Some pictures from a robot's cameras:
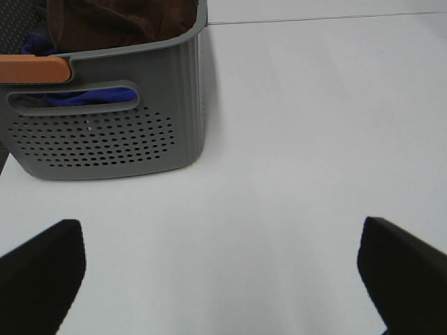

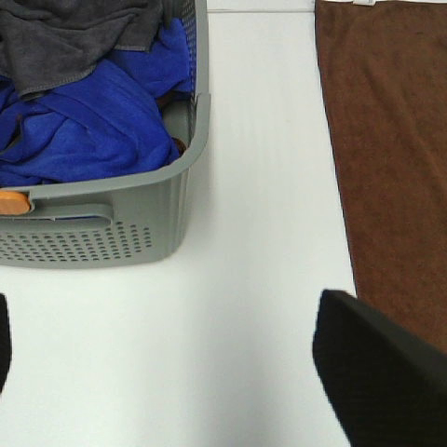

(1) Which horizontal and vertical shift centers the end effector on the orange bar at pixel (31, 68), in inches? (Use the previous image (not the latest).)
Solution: left 6.2, then up 1.3
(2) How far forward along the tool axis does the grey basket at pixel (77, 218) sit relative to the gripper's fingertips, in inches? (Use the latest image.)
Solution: 9.2
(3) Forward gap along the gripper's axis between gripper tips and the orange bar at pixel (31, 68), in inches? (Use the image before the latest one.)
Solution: 7.9
